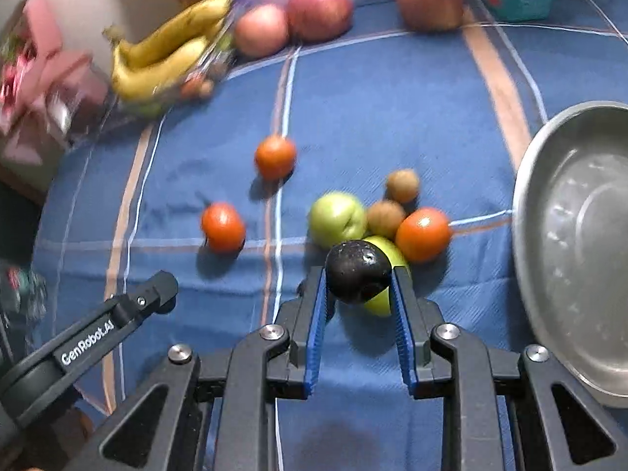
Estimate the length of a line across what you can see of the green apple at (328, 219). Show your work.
Actual size ≈ 4.0 cm
Edge pixels: (308, 226), (365, 209)
Size in pixels = √((365 − 308)² + (226 − 209)²) = 59 px
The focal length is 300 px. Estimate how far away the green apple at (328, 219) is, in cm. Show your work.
Depth = focal length × actual size / size in pixels = 300 × 4.0 / 59 = 20.3 cm
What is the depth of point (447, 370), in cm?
6.5
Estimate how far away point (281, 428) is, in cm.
17.4
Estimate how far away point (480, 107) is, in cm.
24.0
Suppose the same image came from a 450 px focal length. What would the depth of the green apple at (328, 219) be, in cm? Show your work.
Depth = focal length × actual size / size in pixels = 450 × 4.0 / 59 = 30.5 cm
